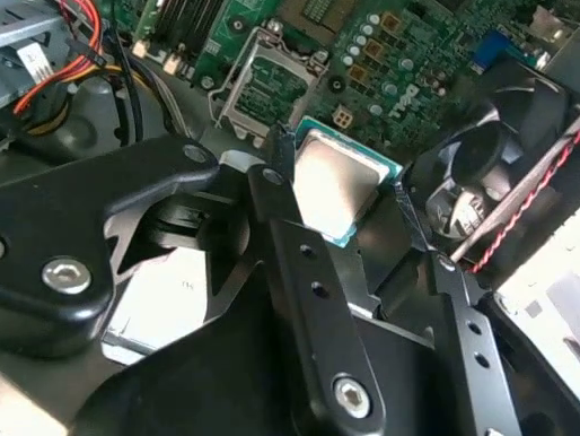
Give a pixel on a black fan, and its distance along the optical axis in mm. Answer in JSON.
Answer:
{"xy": [483, 181], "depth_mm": 212}

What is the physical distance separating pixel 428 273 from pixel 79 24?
0.872ft

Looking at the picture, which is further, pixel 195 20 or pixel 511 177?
pixel 195 20

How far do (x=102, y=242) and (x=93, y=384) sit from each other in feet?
0.072

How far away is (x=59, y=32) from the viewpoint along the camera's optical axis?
292mm

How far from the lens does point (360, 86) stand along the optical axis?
0.995 feet

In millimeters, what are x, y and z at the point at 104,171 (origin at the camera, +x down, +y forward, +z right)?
(-9, 88, -36)

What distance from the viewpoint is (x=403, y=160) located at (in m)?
0.331

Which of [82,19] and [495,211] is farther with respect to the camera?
[82,19]

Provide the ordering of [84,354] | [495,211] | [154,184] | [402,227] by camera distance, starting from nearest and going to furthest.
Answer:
[84,354], [154,184], [402,227], [495,211]

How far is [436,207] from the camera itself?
0.249 metres

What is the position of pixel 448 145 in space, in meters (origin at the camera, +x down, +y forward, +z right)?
(-0.043, 0.261, 0.094)

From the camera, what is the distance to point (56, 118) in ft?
1.041

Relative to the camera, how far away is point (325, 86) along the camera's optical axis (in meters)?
0.304

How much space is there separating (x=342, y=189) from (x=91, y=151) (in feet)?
0.859

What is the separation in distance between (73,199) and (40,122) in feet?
0.948

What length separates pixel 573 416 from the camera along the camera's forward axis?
0.091 metres

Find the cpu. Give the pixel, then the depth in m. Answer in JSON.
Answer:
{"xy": [336, 179], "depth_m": 0.150}

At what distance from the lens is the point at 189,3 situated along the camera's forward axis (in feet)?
0.900
